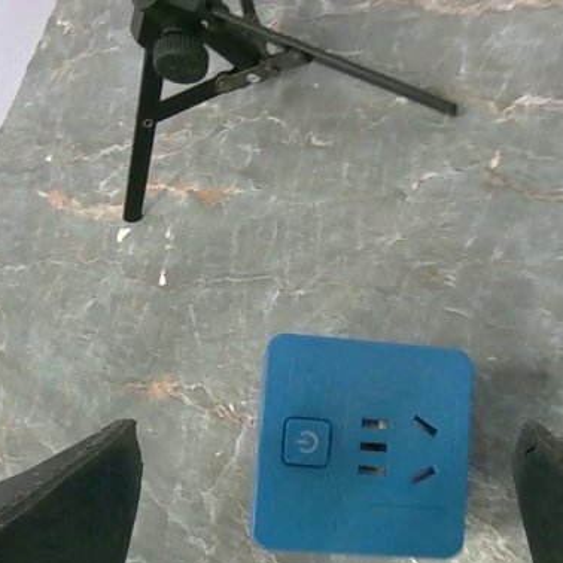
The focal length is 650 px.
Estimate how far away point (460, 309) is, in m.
0.24
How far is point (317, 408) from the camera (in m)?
0.18
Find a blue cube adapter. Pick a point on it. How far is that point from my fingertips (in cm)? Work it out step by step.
Where the fingertips would meet: at (326, 432), depth ≈ 15.0 cm
Blue cube adapter: at (361, 484), depth ≈ 17.5 cm
Forward = object depth - fingertip depth = 17.5 - 15.0 = 2.5 cm
Right of the fingertips ≈ 0.9 cm
Down from the fingertips ≈ 1.7 cm
Distance = √(forward² + right² + down²) = √(2.5² + 0.9² + 1.7²) = 3.2 cm
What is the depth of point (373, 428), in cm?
17.7
